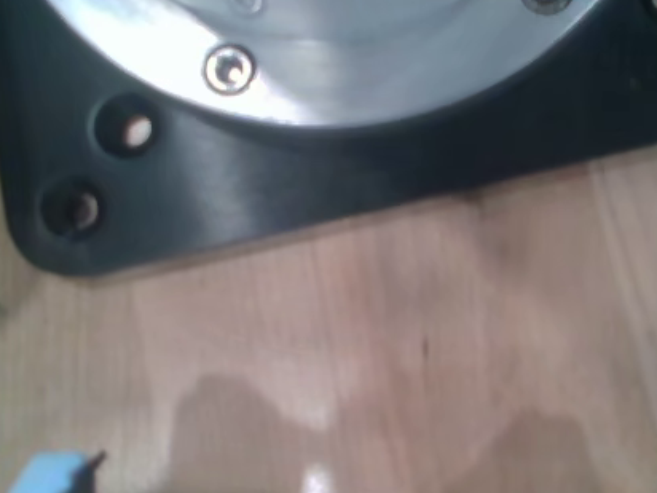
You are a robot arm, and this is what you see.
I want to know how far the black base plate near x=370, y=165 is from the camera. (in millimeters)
approximately 159 mm
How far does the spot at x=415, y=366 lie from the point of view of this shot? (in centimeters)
approximately 16.8 cm
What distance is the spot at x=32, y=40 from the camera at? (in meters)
approximately 0.178 m
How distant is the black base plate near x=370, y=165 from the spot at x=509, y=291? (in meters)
approximately 0.033 m
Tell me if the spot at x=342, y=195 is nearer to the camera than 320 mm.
yes
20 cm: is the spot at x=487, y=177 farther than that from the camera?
no
